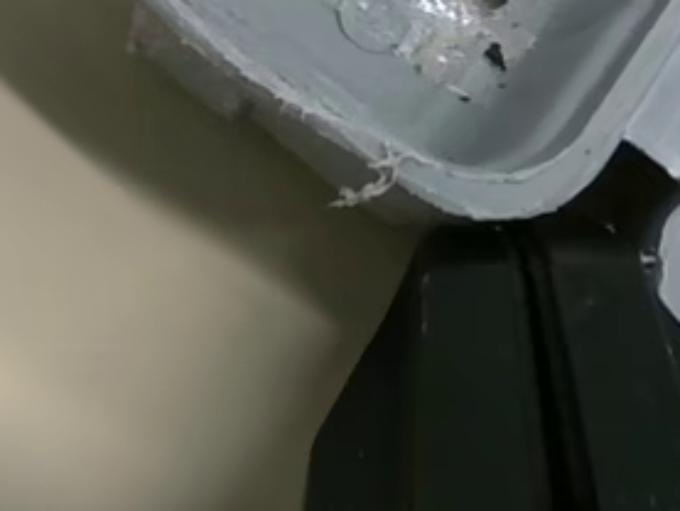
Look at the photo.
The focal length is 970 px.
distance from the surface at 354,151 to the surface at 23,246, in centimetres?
3.6 centimetres
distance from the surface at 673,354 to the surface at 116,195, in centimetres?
5.6 centimetres
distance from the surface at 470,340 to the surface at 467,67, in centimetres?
4.1 centimetres
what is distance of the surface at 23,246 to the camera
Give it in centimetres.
9.5 centimetres
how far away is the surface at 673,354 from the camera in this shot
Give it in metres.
0.067 metres
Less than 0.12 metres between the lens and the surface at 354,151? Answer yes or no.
yes
